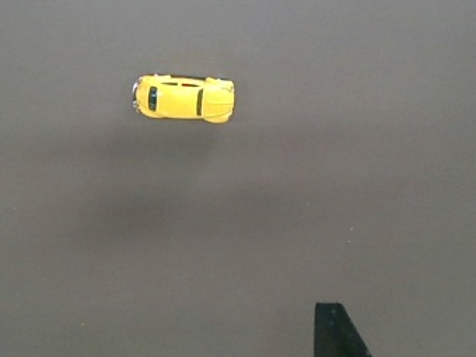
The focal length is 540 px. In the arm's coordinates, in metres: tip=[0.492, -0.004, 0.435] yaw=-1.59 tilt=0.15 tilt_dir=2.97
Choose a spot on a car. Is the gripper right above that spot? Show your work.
Car: pixel (184, 98)
Where the gripper would land: (189, 70)
Offset right in the picture ≈ -0.006 m
Offset up in the picture ≈ -0.024 m
Picture right, in the arm's axes = (cos(yaw), sin(yaw)) = (cos(-1.59), sin(-1.59)) = (-0.019, -1.000)
Picture up, in the arm's axes = (-sin(yaw), cos(yaw)) = (1.000, -0.019)
Move = offset right × picture right + offset up × picture up = -0.006 × (-0.019, -1.000) + (-0.024) × (1.000, -0.019) = (-0.024, 0.006) m
Goal = tip + move = (0.492, -0.004) + (-0.024, 0.006) = (0.468, 0.002) m
Distance to move = √((-0.024)² + 0.006²) = 0.025 m
Lined up (within 0.02 m)? 0.025 ≥ 0.02, so no
